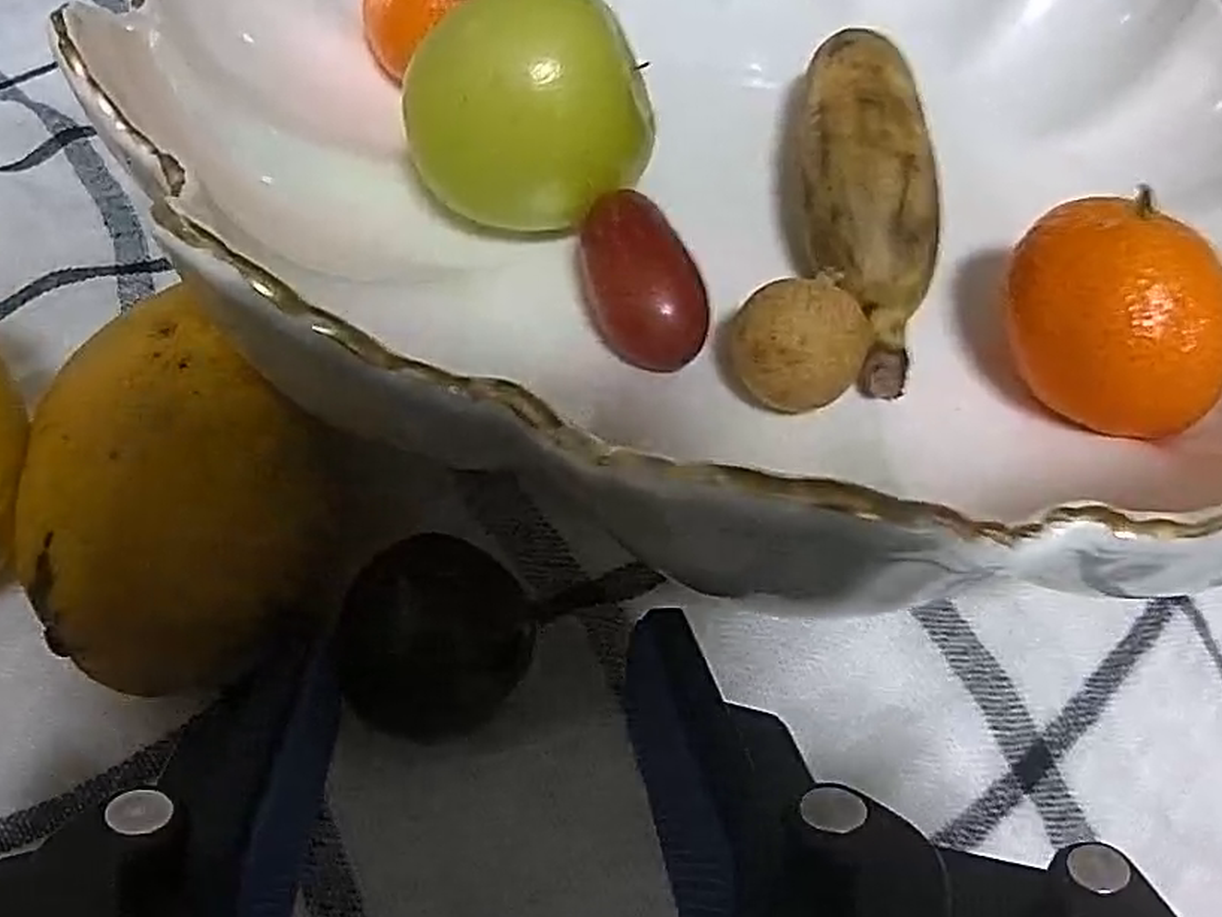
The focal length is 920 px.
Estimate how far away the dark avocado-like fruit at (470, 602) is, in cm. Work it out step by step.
Real span ≈ 2.3 cm
Edges: (417, 535), (526, 671)
Span in the image = √((526 − 417)² + (671 − 535)²) = 174 px
Distance = focal length × real span ÷ span in the image = 920 × 2.3 ÷ 174 = 12.2 cm
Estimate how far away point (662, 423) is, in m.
0.15
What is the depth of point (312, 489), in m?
0.12
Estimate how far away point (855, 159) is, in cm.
16.2
